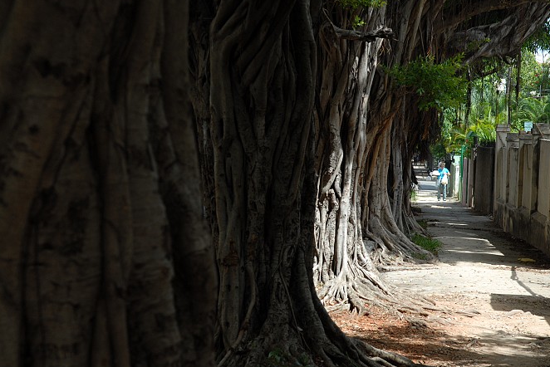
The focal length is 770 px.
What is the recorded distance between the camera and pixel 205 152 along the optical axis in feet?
18.6

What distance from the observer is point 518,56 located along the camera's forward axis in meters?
17.7

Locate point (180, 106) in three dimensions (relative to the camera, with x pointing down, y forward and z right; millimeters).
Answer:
(-284, 2851, -349)

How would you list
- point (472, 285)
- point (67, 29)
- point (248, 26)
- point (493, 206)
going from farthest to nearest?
point (493, 206) > point (472, 285) > point (248, 26) > point (67, 29)

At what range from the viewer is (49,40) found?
7.91 ft

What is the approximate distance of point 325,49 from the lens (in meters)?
8.50

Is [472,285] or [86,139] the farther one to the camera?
[472,285]

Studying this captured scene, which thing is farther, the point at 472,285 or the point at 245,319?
the point at 472,285

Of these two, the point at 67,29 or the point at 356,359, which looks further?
the point at 356,359

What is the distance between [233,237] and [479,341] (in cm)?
371

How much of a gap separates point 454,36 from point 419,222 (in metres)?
5.77

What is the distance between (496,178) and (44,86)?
76.3 feet

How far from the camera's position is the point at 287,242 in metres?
5.52

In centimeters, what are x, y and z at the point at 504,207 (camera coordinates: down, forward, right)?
(64, 2088, 621)

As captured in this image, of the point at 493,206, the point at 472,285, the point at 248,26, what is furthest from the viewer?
the point at 493,206

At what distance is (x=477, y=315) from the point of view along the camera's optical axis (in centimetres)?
915

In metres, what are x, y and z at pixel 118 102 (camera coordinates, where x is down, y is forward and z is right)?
(-0.28, 2.63, -0.53)

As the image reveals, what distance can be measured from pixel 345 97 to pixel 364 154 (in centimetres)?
200

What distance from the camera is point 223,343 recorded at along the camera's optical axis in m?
5.43

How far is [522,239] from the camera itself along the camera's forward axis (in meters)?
17.9

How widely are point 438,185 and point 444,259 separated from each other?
23.4 metres

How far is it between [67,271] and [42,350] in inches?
10.6

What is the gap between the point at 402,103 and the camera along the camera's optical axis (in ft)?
41.8
